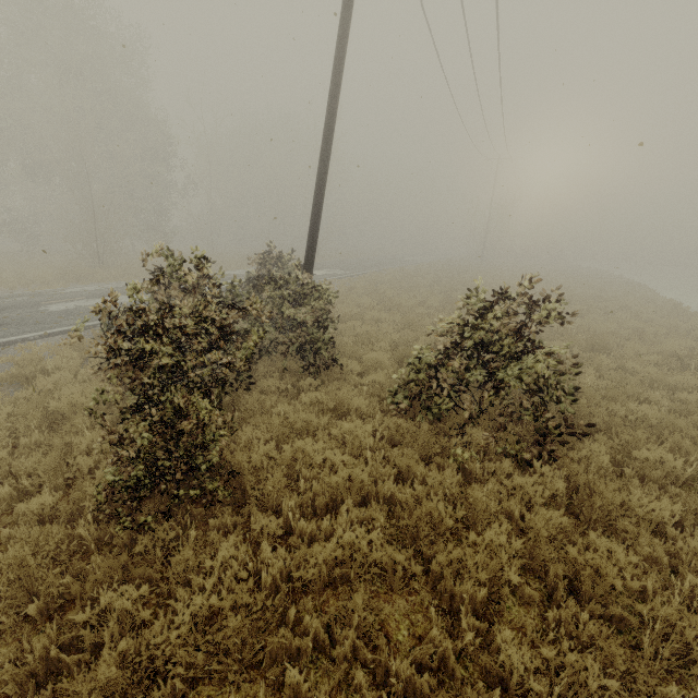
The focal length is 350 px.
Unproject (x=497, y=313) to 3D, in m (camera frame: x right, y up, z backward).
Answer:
(2.14, 0.51, -5.02)

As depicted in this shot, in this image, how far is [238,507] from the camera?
15.7 ft

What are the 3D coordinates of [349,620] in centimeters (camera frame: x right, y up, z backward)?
(1, -256, -329)

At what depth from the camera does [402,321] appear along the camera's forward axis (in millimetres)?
13102

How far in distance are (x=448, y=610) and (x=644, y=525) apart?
3.01 m

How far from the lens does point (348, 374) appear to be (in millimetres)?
8859

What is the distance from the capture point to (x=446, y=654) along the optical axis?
3.06 meters

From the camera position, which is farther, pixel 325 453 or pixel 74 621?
pixel 325 453

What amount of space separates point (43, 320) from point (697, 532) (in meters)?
16.1

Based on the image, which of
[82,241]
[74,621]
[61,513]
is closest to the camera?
[74,621]

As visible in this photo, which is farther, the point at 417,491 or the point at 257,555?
the point at 417,491

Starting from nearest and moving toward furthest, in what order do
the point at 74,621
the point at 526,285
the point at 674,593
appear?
the point at 74,621 < the point at 674,593 < the point at 526,285

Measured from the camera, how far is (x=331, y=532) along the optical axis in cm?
416

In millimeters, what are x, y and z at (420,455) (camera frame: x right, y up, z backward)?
(1188, -1769, -5805)

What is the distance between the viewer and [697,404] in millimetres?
7477

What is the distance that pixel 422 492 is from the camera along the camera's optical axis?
4.82 metres

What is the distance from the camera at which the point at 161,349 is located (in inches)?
121

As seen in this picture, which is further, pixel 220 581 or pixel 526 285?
pixel 526 285

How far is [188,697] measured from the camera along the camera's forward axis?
286 cm
